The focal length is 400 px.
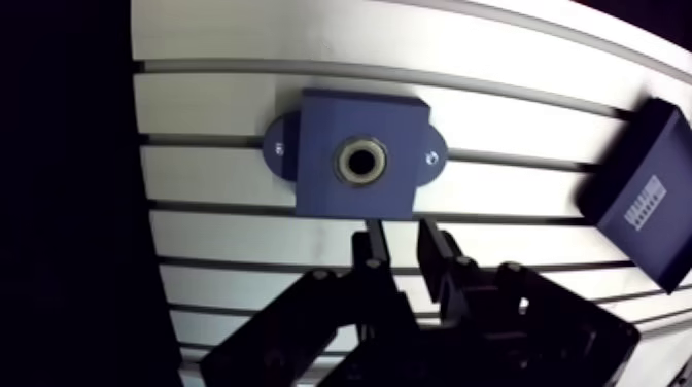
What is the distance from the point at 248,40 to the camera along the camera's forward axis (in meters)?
0.22

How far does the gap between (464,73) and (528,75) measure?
0.160 ft

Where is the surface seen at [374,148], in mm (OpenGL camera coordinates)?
(25, 28, -229)

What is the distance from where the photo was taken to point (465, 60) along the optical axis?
0.759 ft

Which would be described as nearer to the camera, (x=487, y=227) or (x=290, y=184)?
(x=290, y=184)

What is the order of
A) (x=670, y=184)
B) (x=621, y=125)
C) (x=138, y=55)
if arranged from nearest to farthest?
(x=138, y=55)
(x=621, y=125)
(x=670, y=184)

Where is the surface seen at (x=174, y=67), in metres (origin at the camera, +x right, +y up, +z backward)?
(-0.101, 0.084, -0.232)

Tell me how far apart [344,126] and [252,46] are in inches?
2.91

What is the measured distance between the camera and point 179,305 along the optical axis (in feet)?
1.04

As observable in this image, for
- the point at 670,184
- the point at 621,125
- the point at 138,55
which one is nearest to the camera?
the point at 138,55

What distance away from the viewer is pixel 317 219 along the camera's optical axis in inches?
11.04

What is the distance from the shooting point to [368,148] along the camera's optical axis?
0.23 metres

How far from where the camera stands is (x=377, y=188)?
242 mm

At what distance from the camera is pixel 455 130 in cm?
25.4

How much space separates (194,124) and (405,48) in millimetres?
141

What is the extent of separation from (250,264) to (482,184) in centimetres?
18.6

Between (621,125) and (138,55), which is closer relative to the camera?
(138,55)

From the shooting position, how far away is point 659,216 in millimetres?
294

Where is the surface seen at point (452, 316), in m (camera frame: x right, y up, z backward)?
(0.042, -0.041, -0.128)

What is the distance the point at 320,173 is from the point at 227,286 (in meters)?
0.13

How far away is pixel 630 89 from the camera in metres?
0.24

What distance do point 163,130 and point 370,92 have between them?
0.14m
